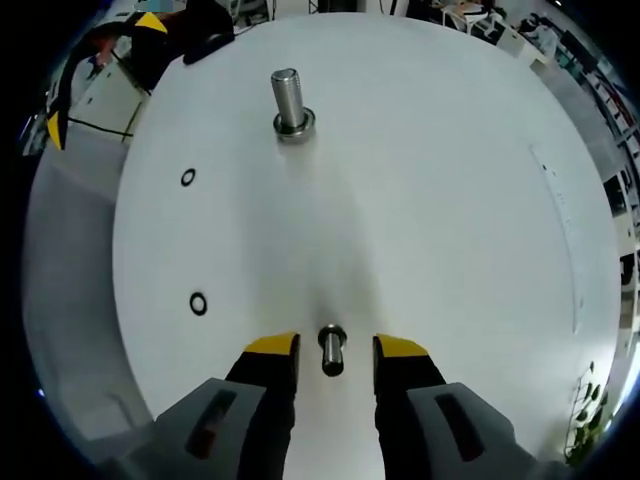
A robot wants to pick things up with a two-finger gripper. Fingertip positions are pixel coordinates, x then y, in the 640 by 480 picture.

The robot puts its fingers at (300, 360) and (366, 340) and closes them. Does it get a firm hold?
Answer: Yes

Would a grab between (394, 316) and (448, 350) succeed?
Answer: No

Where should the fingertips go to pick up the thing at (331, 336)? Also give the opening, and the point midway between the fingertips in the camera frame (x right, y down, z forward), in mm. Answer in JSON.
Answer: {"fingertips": [[296, 340], [366, 354]], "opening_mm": 40, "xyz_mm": [3, 58, 109]}

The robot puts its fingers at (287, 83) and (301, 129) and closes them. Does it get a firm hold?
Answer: Yes

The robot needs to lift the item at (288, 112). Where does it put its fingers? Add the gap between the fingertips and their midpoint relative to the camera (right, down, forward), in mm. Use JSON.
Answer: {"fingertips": [[264, 112], [317, 100]], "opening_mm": 41, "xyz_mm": [-27, -105, 133]}

